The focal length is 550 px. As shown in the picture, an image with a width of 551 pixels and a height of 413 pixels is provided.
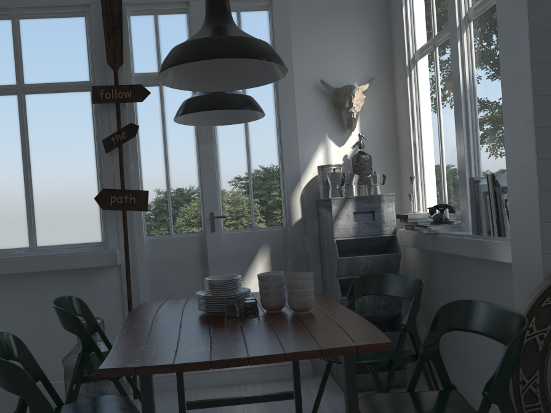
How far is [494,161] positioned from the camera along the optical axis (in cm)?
344

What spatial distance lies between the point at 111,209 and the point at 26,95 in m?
1.27

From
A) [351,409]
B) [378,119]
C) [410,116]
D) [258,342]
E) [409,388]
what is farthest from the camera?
[378,119]

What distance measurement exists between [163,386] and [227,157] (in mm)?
2037

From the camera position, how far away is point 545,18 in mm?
2602

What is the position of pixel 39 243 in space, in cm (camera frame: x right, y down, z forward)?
(-203, 32, 463)

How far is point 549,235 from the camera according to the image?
259cm

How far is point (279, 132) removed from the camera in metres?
4.84

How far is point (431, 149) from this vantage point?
4.39 metres

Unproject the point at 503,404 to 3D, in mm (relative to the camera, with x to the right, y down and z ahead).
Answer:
(814, 707, 1951)

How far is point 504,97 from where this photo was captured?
2.84 metres

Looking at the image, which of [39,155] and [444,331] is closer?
[444,331]

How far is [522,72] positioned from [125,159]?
3.18 meters

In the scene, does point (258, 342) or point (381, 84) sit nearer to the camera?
point (258, 342)

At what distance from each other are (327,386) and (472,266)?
61.7 inches

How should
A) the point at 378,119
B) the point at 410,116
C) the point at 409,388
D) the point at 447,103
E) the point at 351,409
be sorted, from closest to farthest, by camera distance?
the point at 351,409
the point at 409,388
the point at 447,103
the point at 410,116
the point at 378,119

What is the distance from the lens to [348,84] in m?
4.90

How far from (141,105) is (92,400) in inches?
110

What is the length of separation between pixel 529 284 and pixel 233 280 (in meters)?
1.48

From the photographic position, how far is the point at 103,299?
4.63 metres

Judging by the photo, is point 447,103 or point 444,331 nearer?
point 444,331

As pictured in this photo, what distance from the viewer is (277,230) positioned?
4.85 m

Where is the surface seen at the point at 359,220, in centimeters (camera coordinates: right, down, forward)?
(65, 11, 425)
